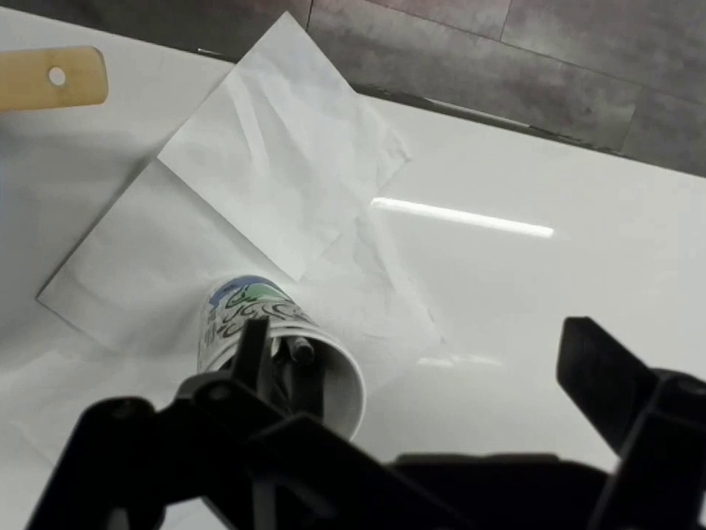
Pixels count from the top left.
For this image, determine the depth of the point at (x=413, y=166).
38.4cm
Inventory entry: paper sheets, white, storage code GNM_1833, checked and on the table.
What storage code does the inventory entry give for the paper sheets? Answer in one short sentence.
The storage code is GNM_1833.
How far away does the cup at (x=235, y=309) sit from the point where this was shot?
30.2cm
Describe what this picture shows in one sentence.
A black gripper is over a glossy white table that holds white sheets of paper, a patterned cup with dark items inside, and a light wooden piece with a hole at the left edge.
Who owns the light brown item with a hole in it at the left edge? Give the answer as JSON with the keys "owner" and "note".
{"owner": null, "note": "The photo can't show who owns it."}
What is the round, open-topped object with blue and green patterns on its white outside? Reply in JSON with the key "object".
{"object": "cup"}
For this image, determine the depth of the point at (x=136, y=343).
35.5cm
